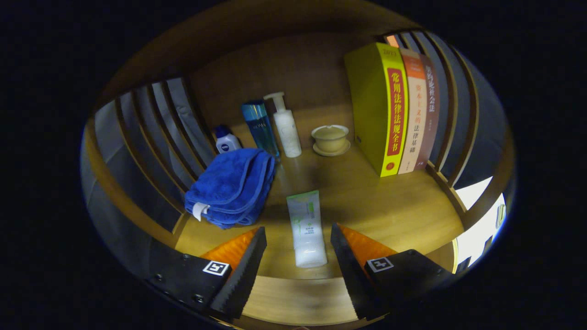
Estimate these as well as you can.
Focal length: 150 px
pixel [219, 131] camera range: 350mm
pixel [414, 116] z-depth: 159mm
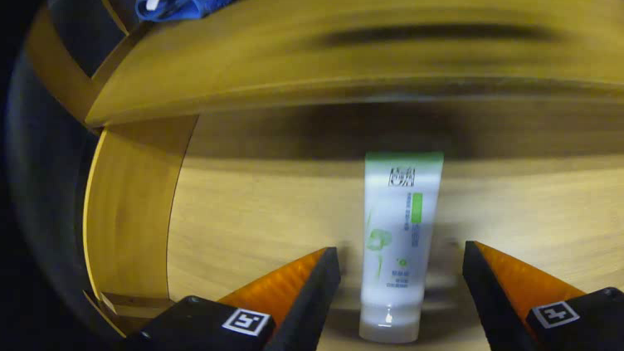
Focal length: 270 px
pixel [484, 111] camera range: 164mm
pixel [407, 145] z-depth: 180mm
